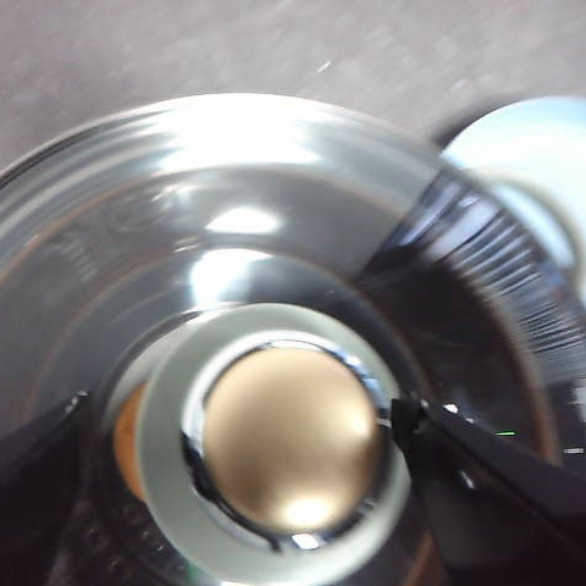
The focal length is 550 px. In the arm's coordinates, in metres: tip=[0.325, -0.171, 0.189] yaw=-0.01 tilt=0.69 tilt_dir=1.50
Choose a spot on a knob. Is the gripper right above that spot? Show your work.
Knob: pixel (288, 437)
Going straight down, the gripper lands at: (245, 405)
Error right in the picture ≈ 0.008 m
Error up in the picture ≈ -0.009 m
Picture right, in the arm's axes = (cos(yaw), sin(yaw)) = (cos(-0.01), sin(-0.01)) = (1.000, -0.010)
Picture up, in the arm's axes = (-sin(yaw), cos(yaw)) = (0.010, 1.000)
Move = error right × picture right + error up × picture up = 0.008 × (1.000, -0.010) + (-0.009) × (0.010, 1.000) = (0.008, -0.009) m
Goal = tip + move = (0.325, -0.171) + (0.008, -0.009) = (0.333, -0.180) m
Distance to move = √(0.008² + (-0.009)²) = 0.012 m
Lined up (within 0.02 m)? 0.012 < 0.02, so yes
